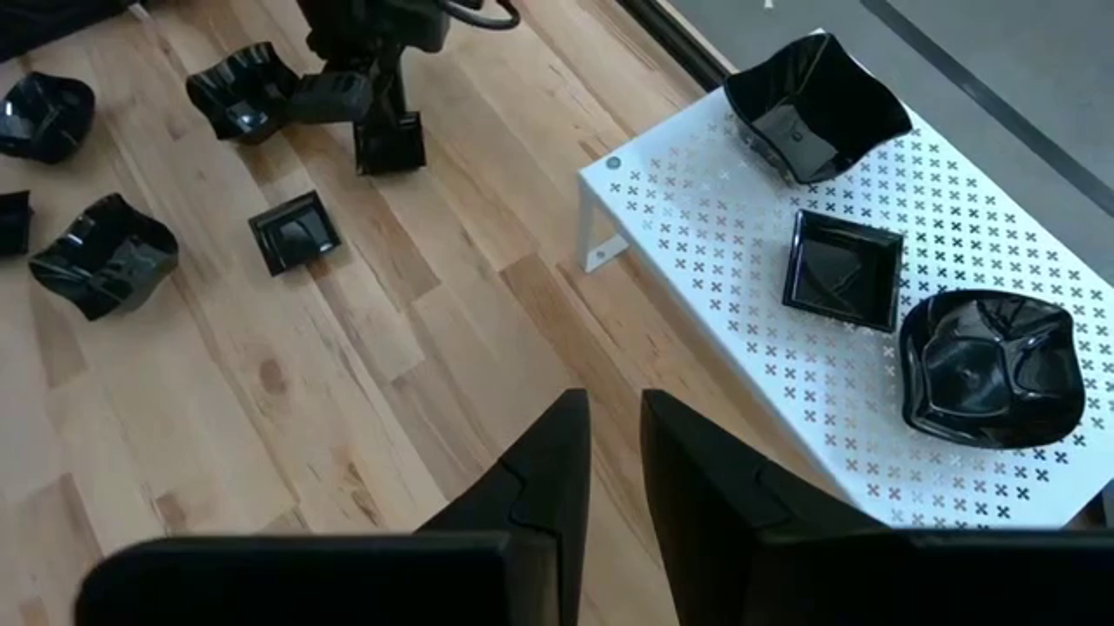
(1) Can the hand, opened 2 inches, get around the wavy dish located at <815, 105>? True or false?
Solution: false
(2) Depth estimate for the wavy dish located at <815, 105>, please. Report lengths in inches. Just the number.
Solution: 14.3
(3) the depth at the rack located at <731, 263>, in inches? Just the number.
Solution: 13.5
